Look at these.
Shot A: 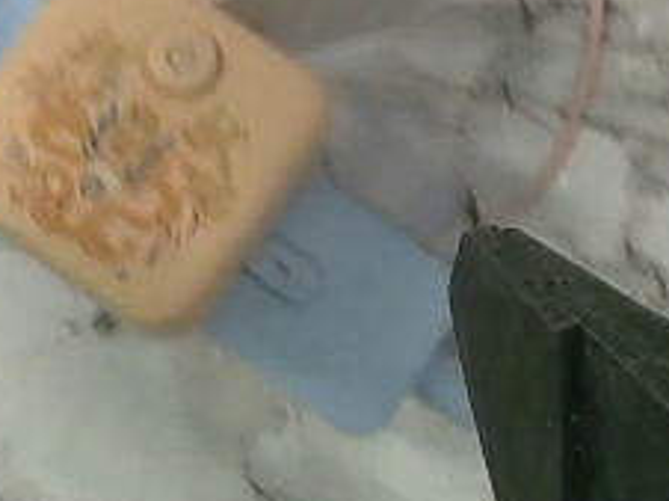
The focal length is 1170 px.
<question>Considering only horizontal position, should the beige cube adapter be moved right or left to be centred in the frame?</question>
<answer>Right</answer>
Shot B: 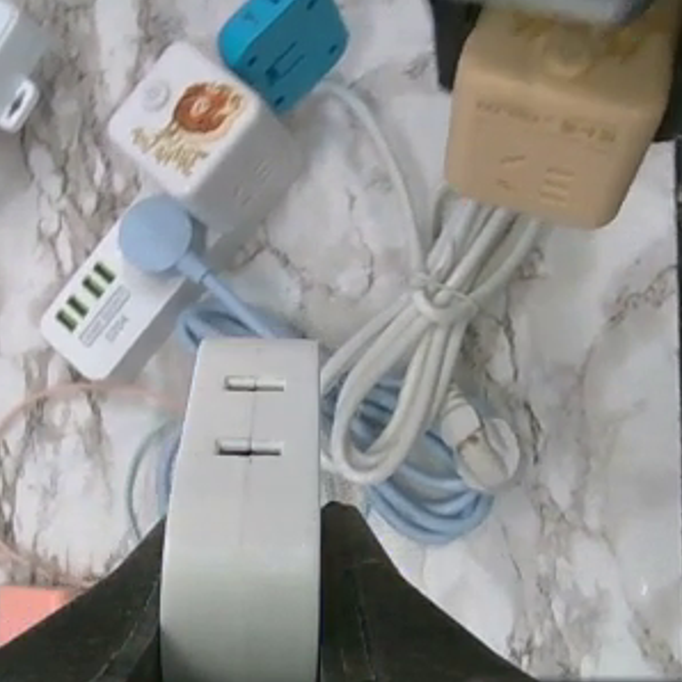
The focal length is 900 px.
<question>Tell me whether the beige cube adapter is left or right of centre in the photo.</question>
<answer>Right</answer>
